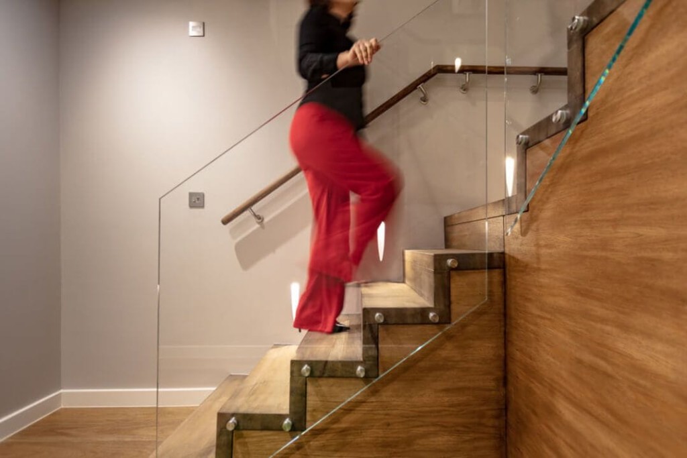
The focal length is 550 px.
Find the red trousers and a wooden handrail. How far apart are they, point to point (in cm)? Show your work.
Red trousers: pixel (333, 207), depth ≈ 248.6 cm
Wooden handrail: pixel (392, 104), depth ≈ 252.5 cm
Difference in the image plane ≈ 54.6 cm
Depth difference = 252.5 − 248.6 = 3.9 cm
Distance = √(difference in the image plane² + depth difference²) = √(54.6² + 3.9²) = 54.7 cm
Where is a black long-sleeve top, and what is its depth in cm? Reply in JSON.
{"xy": [324, 64], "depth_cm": 253.6}
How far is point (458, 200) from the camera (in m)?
2.645
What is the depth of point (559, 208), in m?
2.340
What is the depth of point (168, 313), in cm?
265.0
